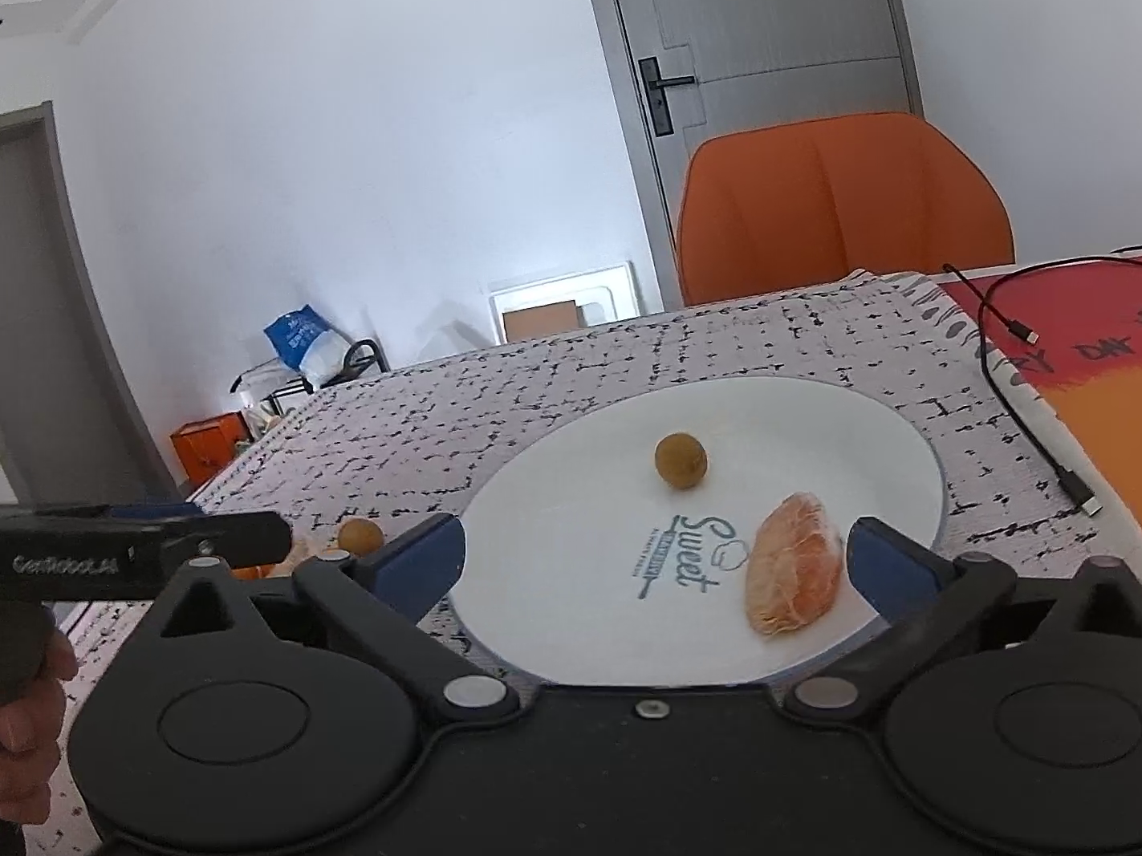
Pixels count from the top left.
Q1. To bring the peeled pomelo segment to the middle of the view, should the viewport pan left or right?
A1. Right.

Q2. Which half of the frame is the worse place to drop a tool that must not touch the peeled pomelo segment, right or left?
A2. Right.

